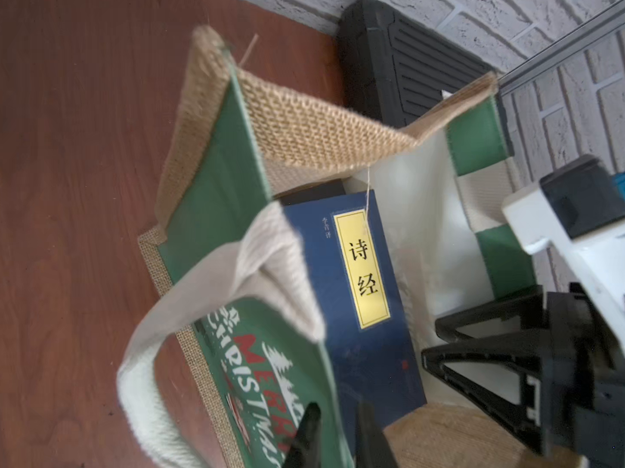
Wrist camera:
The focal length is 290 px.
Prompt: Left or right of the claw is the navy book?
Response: right

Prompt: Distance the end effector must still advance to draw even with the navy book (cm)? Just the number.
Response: 12.7

